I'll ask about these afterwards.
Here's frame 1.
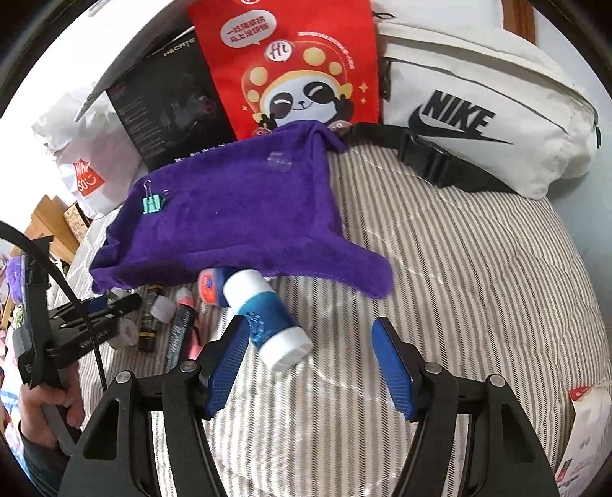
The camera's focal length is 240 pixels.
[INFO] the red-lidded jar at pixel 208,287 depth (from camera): 19 cm
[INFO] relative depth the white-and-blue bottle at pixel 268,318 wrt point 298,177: -12 cm
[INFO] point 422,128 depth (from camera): 25 cm
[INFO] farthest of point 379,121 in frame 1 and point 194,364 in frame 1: point 379,121 in frame 1
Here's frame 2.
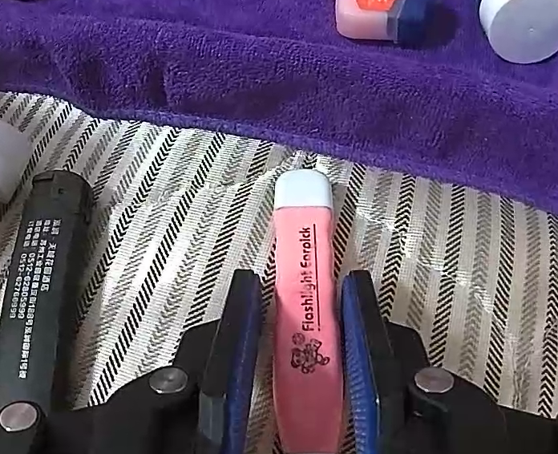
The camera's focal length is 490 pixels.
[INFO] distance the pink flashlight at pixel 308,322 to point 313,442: 3 cm
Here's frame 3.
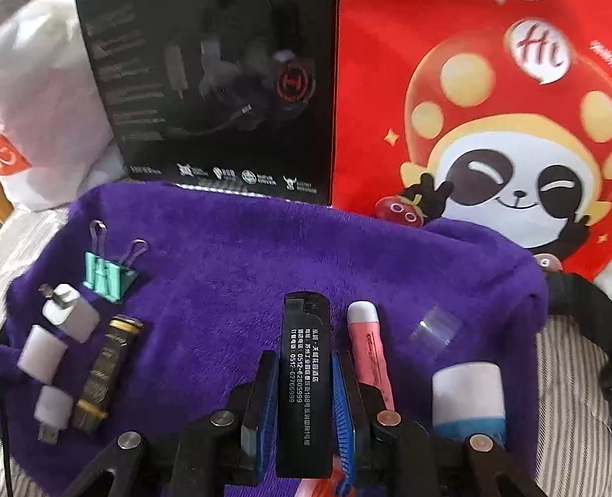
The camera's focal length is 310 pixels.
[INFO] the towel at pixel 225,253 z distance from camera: 20 cm
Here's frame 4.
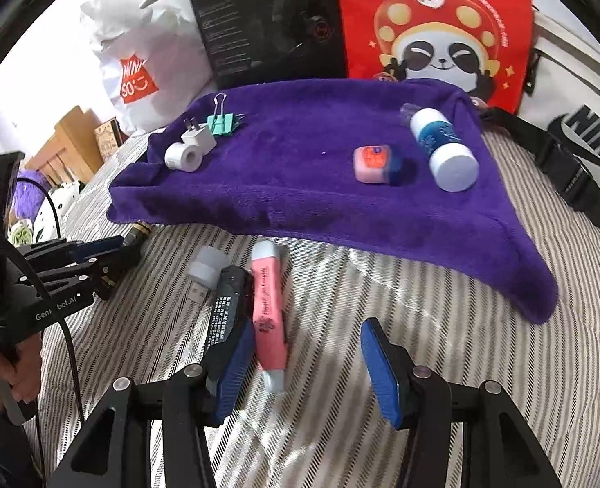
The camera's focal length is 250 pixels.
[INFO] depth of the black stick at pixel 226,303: 12 cm
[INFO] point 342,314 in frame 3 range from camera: 17 cm
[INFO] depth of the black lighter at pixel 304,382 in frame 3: 11 cm
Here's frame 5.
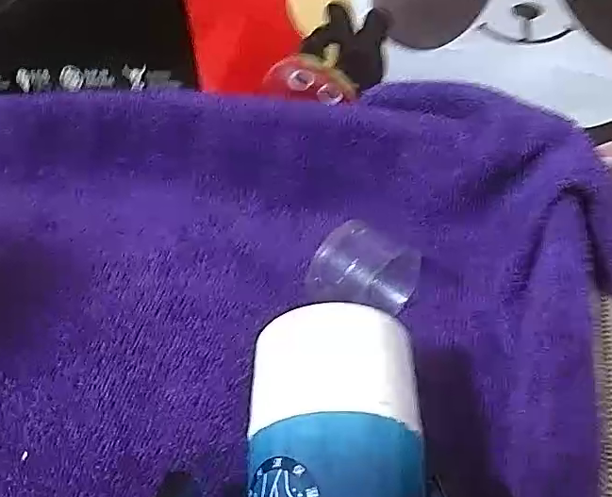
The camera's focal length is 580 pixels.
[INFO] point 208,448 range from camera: 13 cm
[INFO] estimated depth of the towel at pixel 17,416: 14 cm
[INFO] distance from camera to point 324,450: 10 cm
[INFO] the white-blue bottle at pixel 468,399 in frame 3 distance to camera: 10 cm
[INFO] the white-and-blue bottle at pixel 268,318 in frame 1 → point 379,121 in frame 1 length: 32 cm
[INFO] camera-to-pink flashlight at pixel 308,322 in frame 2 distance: 12 cm
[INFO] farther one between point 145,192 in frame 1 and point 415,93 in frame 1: point 145,192 in frame 1
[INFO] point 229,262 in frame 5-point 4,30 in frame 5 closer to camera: point 229,262 in frame 5
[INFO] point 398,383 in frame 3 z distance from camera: 14 cm
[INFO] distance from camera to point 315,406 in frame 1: 14 cm
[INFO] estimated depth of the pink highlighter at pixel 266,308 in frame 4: 13 cm
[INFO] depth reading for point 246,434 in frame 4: 10 cm
